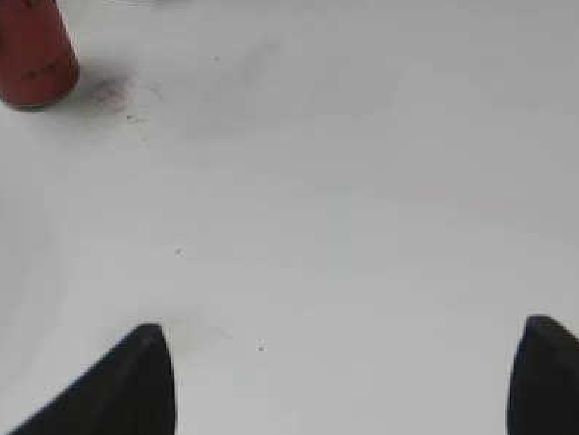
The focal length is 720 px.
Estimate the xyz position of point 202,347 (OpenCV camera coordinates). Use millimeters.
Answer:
(-40, 60, 339)

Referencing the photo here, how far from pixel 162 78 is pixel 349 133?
0.414 ft

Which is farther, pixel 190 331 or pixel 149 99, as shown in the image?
pixel 149 99

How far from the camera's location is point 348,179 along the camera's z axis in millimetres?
388

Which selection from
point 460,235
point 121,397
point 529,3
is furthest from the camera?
point 529,3

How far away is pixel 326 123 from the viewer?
1.359ft

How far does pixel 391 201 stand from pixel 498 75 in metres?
0.114

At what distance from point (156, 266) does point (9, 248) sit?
8.0 centimetres

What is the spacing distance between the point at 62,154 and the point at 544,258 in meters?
0.270

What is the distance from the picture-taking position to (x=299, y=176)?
39.2 centimetres

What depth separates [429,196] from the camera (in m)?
0.373

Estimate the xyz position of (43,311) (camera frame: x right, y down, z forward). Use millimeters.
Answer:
(-118, 46, 363)

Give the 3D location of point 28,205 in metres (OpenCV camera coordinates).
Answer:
(-0.139, -0.006, 0.405)

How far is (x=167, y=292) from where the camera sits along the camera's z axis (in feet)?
1.179

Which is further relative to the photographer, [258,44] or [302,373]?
[258,44]

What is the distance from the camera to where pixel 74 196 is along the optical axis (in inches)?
15.94

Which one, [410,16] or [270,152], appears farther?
[410,16]

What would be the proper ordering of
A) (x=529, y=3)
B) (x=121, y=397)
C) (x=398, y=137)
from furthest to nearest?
(x=529, y=3)
(x=398, y=137)
(x=121, y=397)

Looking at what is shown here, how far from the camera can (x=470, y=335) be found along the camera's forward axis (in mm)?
322

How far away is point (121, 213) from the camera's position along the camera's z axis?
1.290ft

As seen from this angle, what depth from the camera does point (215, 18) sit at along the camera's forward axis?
48.5 centimetres

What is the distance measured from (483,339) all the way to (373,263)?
0.216 ft

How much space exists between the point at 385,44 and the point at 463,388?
0.758 ft
